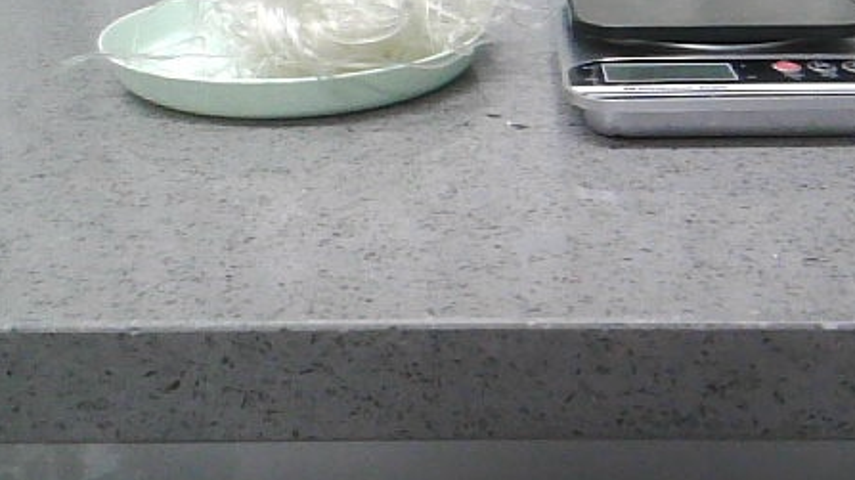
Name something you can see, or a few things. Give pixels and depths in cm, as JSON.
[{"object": "black silver kitchen scale", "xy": [655, 48], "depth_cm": 42.2}]
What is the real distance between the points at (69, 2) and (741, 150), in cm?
80.4
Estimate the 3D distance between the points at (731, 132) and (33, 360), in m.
0.25
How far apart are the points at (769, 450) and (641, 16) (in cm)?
64.5
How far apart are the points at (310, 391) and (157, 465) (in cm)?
7.0
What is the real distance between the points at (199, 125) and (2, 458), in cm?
15.3
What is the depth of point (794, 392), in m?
0.27
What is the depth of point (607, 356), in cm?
26.1
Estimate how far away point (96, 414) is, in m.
0.27
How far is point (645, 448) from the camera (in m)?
0.30
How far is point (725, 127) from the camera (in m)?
0.37
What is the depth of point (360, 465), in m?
0.30
